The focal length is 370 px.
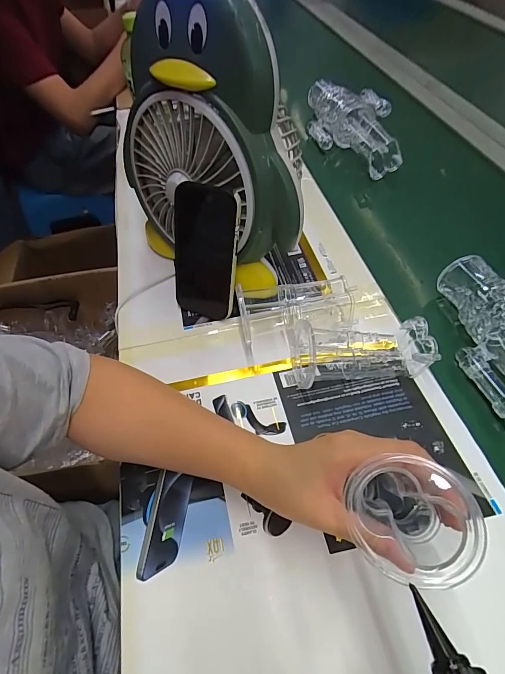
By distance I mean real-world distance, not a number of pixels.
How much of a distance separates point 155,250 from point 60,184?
2.811 ft

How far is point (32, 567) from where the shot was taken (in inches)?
9.79

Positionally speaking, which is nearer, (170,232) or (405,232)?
(170,232)

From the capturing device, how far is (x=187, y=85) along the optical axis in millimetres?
350

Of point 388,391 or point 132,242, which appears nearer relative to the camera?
point 388,391

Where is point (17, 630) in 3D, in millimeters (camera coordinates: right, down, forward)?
(-150, 187, 218)

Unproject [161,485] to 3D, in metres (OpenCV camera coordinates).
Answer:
(-0.087, 0.141, 0.340)

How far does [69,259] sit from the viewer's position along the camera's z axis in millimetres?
1188

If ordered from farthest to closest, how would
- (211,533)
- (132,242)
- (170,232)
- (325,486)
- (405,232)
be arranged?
1. (405,232)
2. (132,242)
3. (170,232)
4. (211,533)
5. (325,486)

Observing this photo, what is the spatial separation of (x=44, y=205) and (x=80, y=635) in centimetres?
127.6

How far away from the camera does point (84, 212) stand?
1232 millimetres

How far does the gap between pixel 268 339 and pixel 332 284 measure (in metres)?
0.095

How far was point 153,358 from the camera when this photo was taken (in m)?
0.431

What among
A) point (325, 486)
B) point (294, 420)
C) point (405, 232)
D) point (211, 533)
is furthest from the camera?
point (405, 232)

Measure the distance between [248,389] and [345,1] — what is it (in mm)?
1814

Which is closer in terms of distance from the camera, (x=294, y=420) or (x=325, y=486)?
(x=325, y=486)

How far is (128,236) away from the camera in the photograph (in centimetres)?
56.3

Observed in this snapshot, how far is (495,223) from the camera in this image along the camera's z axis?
89.9 centimetres

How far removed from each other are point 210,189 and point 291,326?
17.0 centimetres

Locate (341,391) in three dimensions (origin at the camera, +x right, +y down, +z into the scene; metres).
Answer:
(0.092, 0.058, 0.397)

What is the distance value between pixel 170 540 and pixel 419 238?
93.7 centimetres

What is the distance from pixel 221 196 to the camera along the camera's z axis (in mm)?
407

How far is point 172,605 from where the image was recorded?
0.932ft
